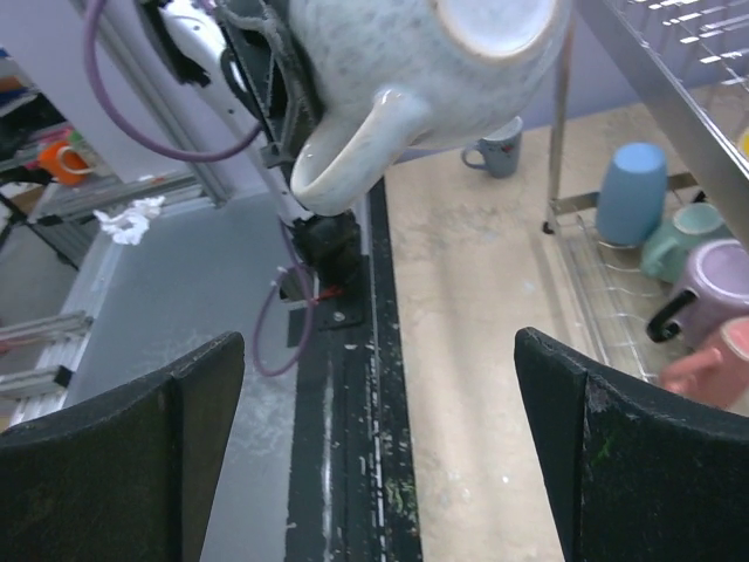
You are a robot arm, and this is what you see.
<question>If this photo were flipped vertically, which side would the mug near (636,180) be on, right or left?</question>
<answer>Right</answer>
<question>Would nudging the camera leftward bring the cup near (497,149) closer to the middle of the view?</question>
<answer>No</answer>
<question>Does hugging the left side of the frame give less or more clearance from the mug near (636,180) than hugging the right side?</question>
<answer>More</answer>
